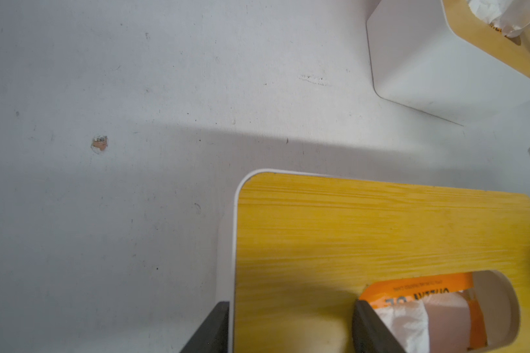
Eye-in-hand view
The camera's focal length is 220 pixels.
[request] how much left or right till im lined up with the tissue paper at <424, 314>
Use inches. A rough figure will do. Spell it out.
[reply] Right three inches
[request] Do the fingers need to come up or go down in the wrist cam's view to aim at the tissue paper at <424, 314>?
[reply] Down
